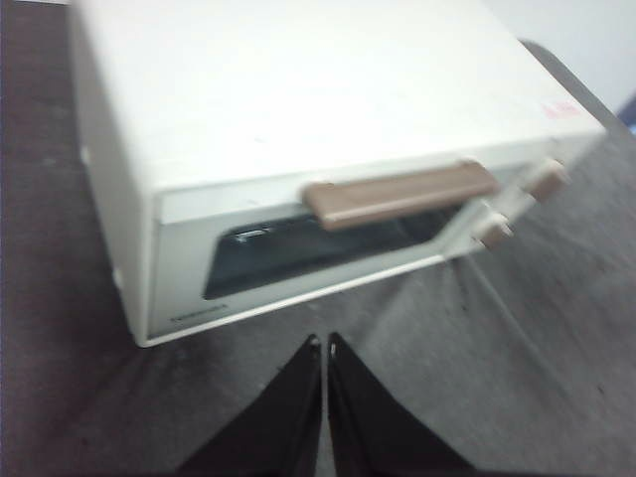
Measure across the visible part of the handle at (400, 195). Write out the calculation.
True size ~ 2.5 cm
Opposite edges: (398, 176), (404, 215)
Size in the image = sqrt((404 - 398)**2 + (215 - 176)**2) = 39 px
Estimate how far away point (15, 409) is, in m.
0.304
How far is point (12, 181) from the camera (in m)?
0.403
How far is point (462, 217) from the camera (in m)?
0.417
